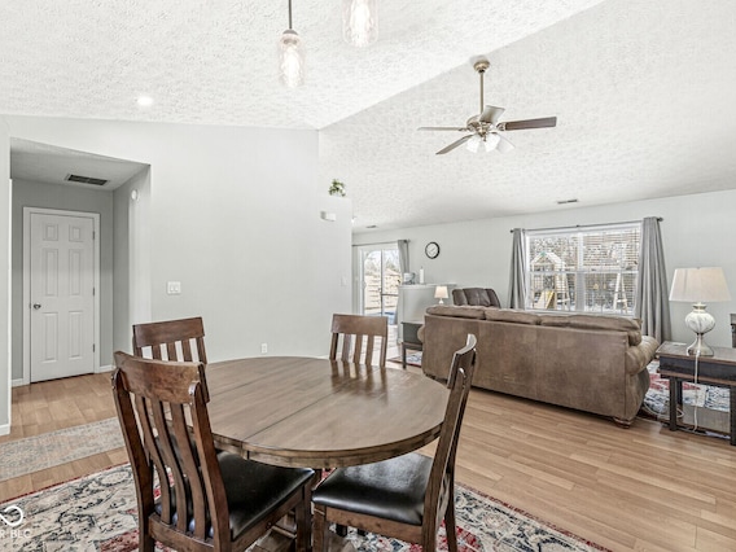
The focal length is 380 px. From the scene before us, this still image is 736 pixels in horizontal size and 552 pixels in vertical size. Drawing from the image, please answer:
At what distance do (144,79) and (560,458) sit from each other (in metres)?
3.91

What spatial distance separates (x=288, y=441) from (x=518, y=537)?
135 cm

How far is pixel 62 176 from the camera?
4145 millimetres

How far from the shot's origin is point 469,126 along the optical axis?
331cm

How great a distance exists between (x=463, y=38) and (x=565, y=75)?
1.36 metres

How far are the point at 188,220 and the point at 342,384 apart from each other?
2.86m

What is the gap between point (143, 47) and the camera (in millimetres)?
2333

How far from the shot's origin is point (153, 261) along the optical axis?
359 centimetres

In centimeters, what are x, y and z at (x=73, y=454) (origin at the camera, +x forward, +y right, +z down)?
(261, -202, 122)

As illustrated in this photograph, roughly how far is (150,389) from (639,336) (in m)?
3.53

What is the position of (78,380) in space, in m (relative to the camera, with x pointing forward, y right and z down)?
(4.49, -3.40, 1.23)

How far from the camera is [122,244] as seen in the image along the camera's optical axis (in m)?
4.64

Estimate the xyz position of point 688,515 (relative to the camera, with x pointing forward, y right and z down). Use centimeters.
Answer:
(194, 164, 122)

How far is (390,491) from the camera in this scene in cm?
132

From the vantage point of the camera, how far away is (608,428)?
118 inches

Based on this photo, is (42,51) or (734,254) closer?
(42,51)

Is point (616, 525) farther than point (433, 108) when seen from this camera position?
No

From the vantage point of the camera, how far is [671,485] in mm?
2199

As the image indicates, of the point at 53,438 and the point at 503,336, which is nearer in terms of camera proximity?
the point at 53,438

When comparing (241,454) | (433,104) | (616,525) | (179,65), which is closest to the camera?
(241,454)

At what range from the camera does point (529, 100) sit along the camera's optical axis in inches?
159

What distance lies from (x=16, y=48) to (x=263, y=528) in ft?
9.16

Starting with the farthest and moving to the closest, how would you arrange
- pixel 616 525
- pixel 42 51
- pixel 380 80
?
pixel 380 80 → pixel 42 51 → pixel 616 525
